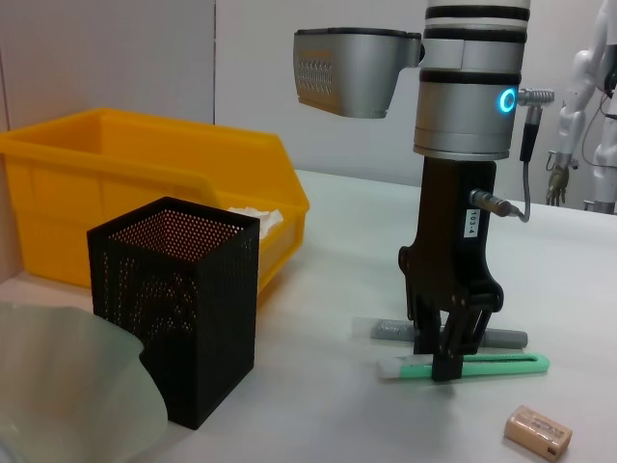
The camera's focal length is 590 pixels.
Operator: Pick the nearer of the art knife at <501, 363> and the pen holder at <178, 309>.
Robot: pen holder
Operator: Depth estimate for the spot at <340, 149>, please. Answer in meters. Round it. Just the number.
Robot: 0.83
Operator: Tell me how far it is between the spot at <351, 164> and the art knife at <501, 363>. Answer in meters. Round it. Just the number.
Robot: 0.47
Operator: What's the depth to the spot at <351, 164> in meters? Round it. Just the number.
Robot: 0.84
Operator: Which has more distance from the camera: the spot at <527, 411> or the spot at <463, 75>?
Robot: spot at <527, 411>
